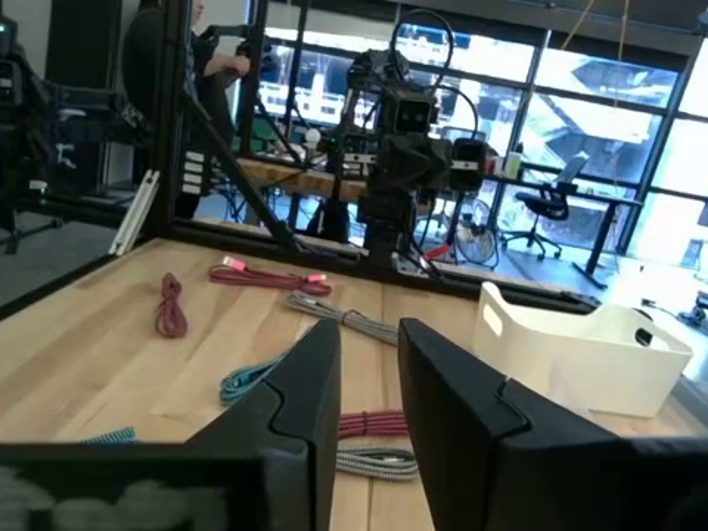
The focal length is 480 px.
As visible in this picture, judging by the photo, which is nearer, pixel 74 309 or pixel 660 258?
pixel 74 309

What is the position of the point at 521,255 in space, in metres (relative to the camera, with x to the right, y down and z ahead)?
(1.477, -0.086, 4.311)

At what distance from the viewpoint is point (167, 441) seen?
337 millimetres

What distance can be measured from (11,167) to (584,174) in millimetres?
4589

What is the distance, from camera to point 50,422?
32.8cm

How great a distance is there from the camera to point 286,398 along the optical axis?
0.225ft

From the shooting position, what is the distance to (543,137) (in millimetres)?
4401

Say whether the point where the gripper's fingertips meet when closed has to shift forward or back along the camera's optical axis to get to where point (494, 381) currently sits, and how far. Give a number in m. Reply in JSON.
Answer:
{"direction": "back", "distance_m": 0.033}

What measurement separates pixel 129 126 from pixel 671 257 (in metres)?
4.92

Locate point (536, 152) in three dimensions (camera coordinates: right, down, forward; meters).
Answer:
(1.661, -1.032, 4.443)

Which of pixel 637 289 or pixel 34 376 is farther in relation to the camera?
pixel 637 289

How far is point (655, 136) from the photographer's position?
4.28 metres

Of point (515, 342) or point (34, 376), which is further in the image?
point (515, 342)

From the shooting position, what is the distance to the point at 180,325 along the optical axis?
0.49 metres

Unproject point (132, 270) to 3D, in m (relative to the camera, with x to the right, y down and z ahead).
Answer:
(-0.289, 0.007, 0.613)

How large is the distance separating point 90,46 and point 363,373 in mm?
3885

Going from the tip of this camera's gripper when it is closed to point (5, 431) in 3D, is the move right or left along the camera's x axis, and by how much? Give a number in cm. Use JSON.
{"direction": "left", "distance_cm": 24.2}

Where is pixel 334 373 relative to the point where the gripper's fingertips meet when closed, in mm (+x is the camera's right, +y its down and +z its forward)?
(-9, 0, -30)

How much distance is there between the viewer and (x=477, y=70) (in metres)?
4.31

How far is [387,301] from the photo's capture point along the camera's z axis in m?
0.69

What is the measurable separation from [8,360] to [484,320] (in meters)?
0.46

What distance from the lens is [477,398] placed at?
7.1 cm

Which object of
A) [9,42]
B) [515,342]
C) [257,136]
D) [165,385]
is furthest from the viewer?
[257,136]

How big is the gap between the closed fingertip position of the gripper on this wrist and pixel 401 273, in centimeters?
65.1

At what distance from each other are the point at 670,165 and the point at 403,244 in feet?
14.94

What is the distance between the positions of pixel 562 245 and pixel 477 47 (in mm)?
1954

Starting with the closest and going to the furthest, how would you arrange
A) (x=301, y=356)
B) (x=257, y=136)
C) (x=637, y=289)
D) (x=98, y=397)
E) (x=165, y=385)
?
(x=301, y=356), (x=98, y=397), (x=165, y=385), (x=257, y=136), (x=637, y=289)
